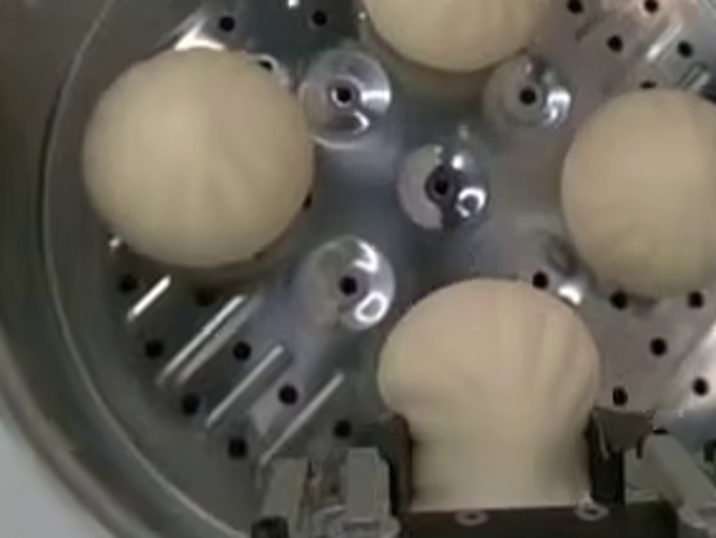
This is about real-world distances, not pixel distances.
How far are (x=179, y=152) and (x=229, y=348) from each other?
0.241 feet

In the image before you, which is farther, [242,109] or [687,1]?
[687,1]

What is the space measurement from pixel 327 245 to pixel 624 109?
0.380 ft

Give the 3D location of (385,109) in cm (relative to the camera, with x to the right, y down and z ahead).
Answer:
(1.1, -6.0, 31.2)

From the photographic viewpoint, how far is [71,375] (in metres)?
0.280

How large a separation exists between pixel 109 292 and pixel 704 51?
0.238 meters

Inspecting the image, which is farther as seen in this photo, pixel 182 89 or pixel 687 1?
pixel 687 1

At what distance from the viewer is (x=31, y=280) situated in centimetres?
27.7

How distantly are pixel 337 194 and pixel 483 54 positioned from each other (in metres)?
0.073

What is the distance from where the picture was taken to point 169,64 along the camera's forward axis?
27.0cm

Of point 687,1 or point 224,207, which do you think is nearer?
point 224,207

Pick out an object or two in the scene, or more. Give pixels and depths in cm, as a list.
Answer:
- perforated floor (252,333): 29.9 cm

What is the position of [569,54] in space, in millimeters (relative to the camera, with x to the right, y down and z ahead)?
(82, -84, 314)

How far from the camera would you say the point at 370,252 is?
1.002 feet

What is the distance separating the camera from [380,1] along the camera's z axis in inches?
11.41

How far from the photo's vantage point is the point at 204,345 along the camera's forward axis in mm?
296

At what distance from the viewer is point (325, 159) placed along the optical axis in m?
0.309

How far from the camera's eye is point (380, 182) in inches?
12.16
